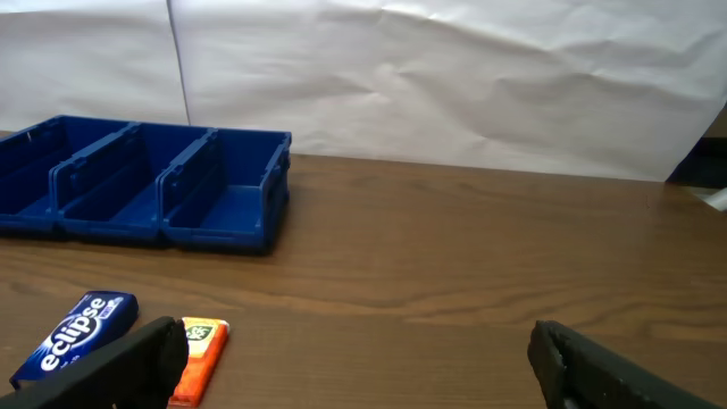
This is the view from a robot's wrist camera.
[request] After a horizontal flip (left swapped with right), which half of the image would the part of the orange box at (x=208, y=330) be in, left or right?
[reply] right
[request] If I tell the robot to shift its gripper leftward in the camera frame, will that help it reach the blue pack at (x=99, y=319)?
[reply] yes
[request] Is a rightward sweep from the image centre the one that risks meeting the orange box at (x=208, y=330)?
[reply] no
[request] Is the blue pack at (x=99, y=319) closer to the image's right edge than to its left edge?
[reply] no
